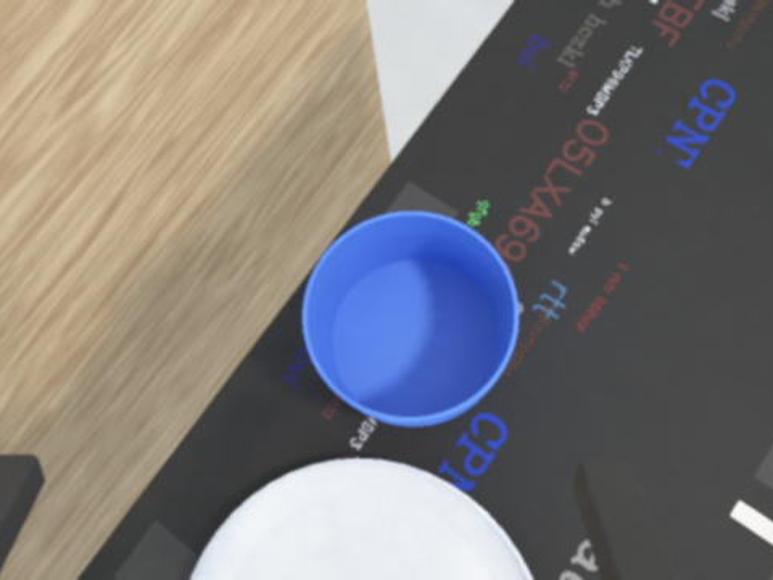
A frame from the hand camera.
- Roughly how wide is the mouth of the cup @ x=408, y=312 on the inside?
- 7.0 cm
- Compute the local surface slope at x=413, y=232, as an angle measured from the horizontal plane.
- 88 degrees
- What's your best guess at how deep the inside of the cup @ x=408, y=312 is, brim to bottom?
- 4.5 cm
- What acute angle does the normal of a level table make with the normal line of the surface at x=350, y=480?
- 26 degrees
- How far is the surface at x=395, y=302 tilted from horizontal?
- 0 degrees
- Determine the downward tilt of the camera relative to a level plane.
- 74 degrees
